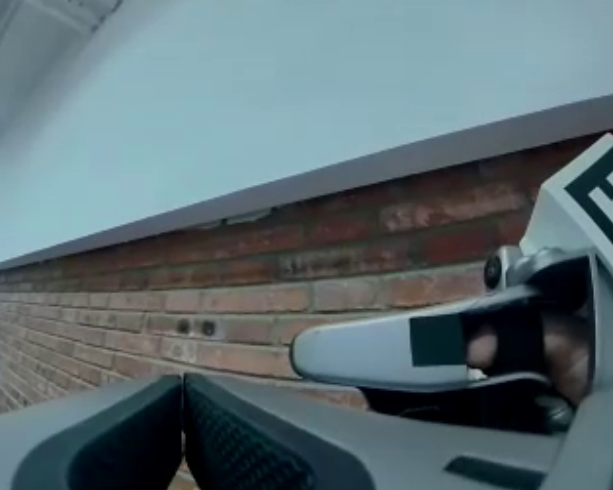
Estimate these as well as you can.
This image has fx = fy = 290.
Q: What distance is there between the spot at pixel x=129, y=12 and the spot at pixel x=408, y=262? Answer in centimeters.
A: 151.2
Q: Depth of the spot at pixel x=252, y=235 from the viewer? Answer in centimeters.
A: 61.8
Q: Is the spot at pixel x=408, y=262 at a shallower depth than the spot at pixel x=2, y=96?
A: Yes
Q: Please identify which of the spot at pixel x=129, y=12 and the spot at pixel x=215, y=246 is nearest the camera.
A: spot at pixel x=215, y=246
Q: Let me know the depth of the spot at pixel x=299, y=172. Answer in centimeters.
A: 45.9
